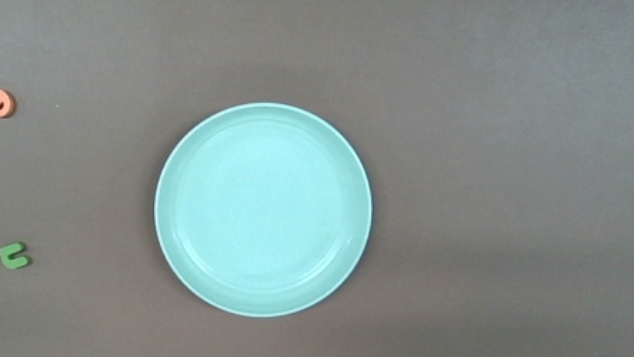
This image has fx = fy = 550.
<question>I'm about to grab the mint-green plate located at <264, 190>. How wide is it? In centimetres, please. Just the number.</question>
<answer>19.7</answer>
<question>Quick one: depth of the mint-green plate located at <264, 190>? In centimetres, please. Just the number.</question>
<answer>52.0</answer>
